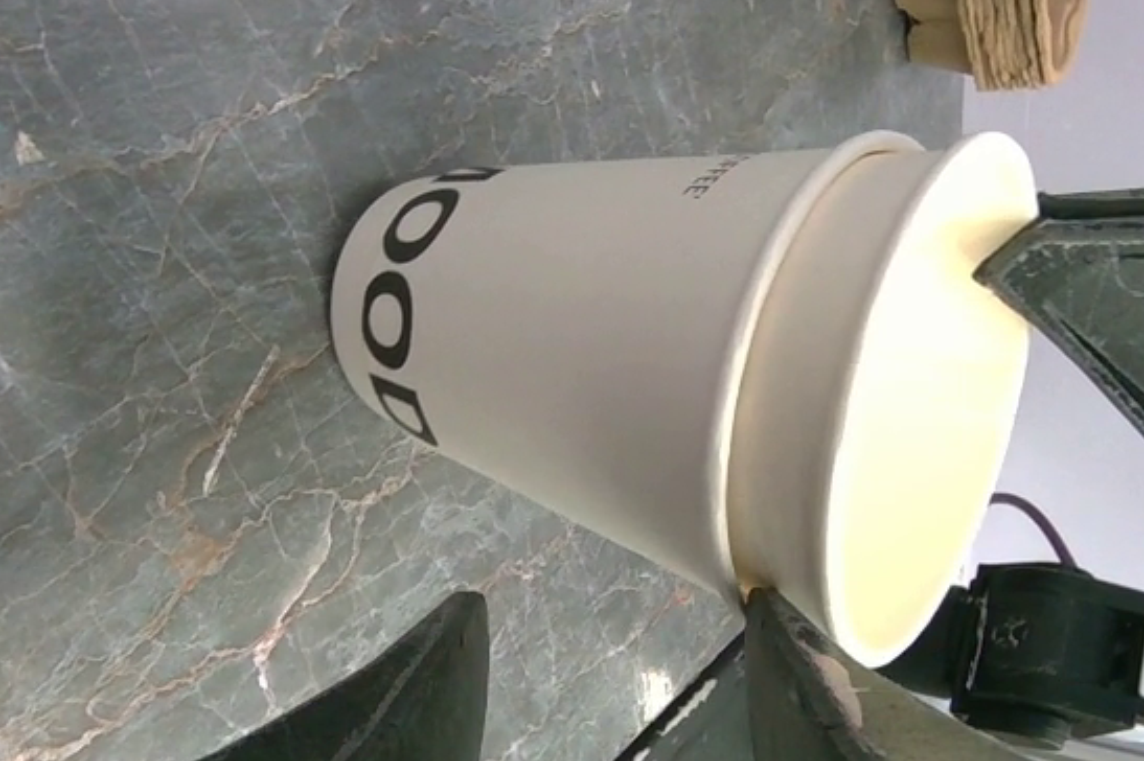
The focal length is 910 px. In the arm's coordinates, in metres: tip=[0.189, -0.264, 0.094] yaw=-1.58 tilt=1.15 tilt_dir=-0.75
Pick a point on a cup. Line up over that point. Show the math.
Cup: pixel (693, 341)
Spot straight below the gripper: (276, 556)
Error right in the picture ≈ -0.004 m
Error up in the picture ≈ 0.044 m
Picture right, in the arm's axes = (cos(yaw), sin(yaw)) = (cos(-1.58), sin(-1.58)) = (-0.009, -1.000)
Picture up, in the arm's axes = (-sin(yaw), cos(yaw)) = (1.000, -0.009)
Move = error right · picture right + error up · picture up = -0.004 · (-0.009, -1.000) + 0.044 · (1.000, -0.009) = (0.044, 0.004) m
Goal = tip + move = (0.189, -0.264) + (0.044, 0.004) = (0.233, -0.260) m
Distance to move = √(0.044² + 0.004²) = 0.044 m
Lined up before the move (within 0.02 m)? 0.044 ≥ 0.02, so no
